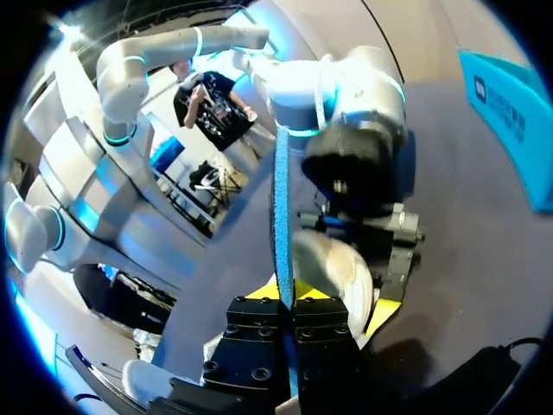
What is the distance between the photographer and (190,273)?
0.629 m

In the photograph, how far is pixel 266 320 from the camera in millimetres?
74

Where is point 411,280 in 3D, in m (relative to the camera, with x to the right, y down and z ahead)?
(0.130, 0.072, 0.151)

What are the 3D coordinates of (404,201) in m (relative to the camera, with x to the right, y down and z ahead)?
(0.159, -0.016, 0.213)

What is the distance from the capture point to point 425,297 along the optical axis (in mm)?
130

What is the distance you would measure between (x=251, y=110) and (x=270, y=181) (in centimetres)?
120.8

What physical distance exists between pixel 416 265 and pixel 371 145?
14.3 cm

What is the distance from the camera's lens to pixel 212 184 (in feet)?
6.828

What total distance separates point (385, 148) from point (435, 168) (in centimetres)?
18.7

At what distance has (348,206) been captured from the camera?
0.160m

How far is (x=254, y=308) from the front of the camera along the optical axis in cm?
8.0

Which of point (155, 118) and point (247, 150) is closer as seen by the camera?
point (247, 150)

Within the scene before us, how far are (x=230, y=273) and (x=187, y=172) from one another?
8.915 feet

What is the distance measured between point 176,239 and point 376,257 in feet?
2.283

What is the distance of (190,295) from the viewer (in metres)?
0.328

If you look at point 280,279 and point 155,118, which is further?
point 155,118

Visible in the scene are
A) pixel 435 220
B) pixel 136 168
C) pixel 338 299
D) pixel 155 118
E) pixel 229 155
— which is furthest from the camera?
pixel 155 118

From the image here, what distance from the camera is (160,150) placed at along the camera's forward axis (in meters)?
1.966

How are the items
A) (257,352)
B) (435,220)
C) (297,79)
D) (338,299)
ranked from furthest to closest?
(297,79) → (435,220) → (338,299) → (257,352)

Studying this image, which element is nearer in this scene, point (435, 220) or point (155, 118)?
point (435, 220)

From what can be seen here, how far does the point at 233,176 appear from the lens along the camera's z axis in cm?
279.2

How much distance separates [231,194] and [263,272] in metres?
2.332

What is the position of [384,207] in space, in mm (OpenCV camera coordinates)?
(84, -5, 143)
